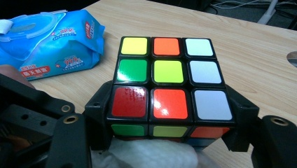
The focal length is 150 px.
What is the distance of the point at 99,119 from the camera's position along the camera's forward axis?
0.216 ft

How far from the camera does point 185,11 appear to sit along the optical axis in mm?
386

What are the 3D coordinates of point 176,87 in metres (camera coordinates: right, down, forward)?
(0.014, 0.002, 0.074)

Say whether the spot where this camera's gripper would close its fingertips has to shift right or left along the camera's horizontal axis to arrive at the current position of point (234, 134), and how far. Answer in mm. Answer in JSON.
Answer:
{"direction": "right", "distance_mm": 31}

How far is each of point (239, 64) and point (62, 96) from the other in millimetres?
290

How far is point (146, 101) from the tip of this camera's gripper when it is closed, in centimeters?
4.3

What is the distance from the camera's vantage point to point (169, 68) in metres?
0.080

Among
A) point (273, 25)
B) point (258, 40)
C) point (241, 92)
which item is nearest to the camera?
point (241, 92)

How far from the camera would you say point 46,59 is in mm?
241

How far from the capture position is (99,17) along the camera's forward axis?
419 mm

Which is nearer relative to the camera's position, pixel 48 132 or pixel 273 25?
pixel 48 132

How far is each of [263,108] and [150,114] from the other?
0.623ft

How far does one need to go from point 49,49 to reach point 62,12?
9.9 centimetres

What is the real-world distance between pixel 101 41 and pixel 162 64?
24.2cm

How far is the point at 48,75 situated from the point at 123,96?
0.255 meters

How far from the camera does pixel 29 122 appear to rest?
8.2 cm

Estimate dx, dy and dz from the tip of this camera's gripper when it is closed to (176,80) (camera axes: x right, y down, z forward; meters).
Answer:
(0.005, -0.008, -0.037)

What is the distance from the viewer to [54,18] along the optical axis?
0.895 ft

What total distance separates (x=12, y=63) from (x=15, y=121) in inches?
8.64

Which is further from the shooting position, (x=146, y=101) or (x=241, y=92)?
(x=241, y=92)

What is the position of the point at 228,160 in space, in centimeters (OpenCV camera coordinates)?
(8.3, 7.9, 15.6)

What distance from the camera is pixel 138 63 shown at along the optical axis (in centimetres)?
8.2

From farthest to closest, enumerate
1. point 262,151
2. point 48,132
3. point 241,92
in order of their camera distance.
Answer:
1. point 241,92
2. point 48,132
3. point 262,151

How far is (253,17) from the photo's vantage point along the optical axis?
1.432 metres

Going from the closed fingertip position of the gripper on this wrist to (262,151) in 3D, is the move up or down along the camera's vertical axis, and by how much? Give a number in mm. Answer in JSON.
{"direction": "down", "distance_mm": 20}

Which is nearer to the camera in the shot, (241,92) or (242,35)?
(241,92)

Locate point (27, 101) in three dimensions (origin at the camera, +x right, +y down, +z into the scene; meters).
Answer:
(-0.070, 0.010, 0.087)
